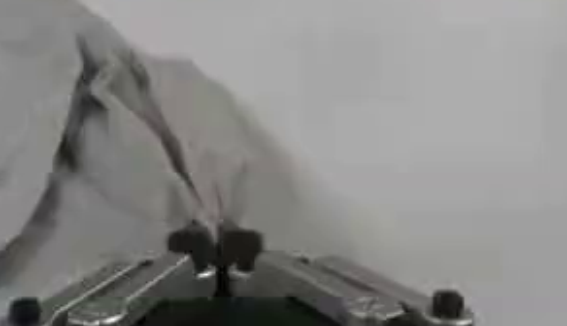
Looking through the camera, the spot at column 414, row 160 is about 14.0 inches away.
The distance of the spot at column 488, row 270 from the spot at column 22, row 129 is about 9.6 inches.
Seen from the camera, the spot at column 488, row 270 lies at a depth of 11.7 inches.
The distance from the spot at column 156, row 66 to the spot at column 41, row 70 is 2.8 inches.
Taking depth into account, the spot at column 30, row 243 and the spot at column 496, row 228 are 8.5 inches apart.
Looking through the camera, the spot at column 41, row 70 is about 15.0 inches away.
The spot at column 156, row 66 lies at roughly 15.2 inches from the camera.
